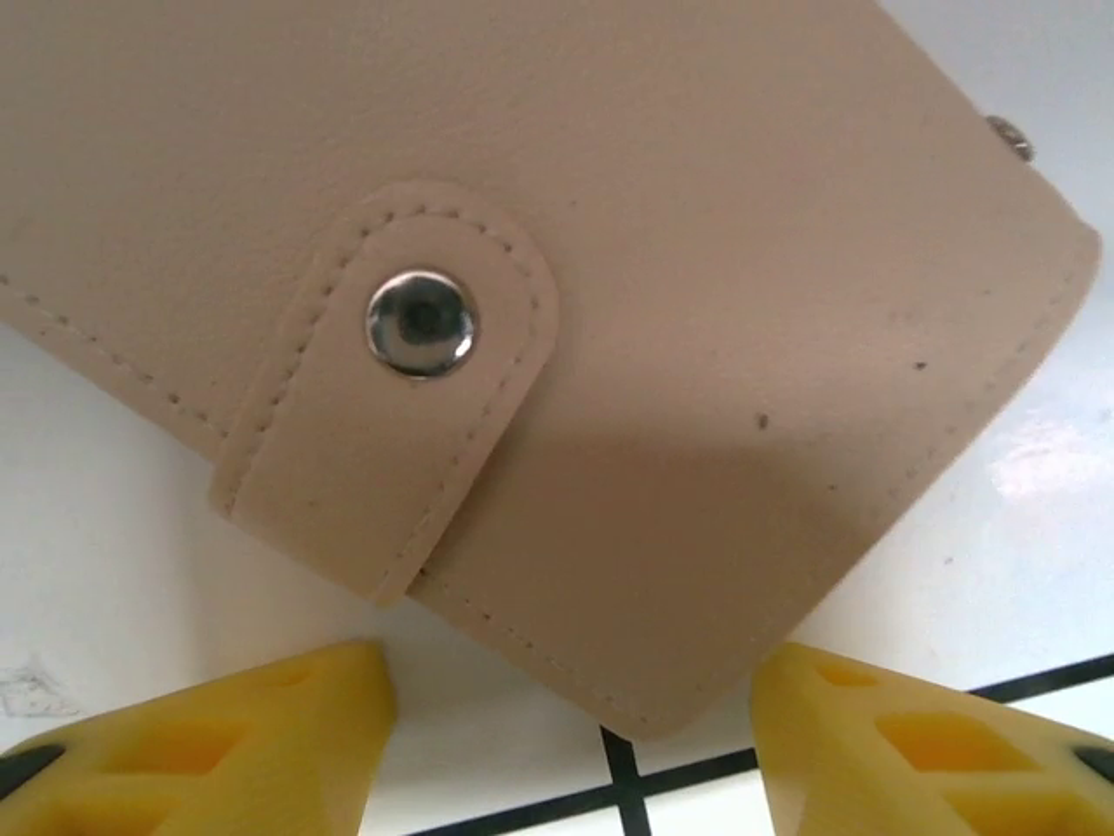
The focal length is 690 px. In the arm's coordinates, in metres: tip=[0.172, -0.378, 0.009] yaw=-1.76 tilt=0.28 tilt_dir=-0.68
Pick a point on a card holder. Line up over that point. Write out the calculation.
Card holder: pixel (610, 262)
Going straight down, the gripper lands at: (563, 670)
Gap right in the image ≈ 0.001 m
Gap up in the image ≈ 0.054 m
Image right, in the arm's axes = (cos(yaw), sin(yaw)) = (cos(-1.76), sin(-1.76)) = (-0.188, -0.982)
Image up, in the arm's axes = (-sin(yaw), cos(yaw)) = (0.982, -0.188)
Move = gap right · image right + gap up · image up = 0.001 · (-0.188, -0.982) + 0.054 · (0.982, -0.188) = (0.053, -0.011) m
Target = tip + move = (0.172, -0.378) + (0.053, -0.011) = (0.225, -0.389) m
Length of the move = √(0.053² + (-0.011)²) = 0.054 m
Already lined up (within 0.02 m)? 0.054 ≥ 0.02, so no
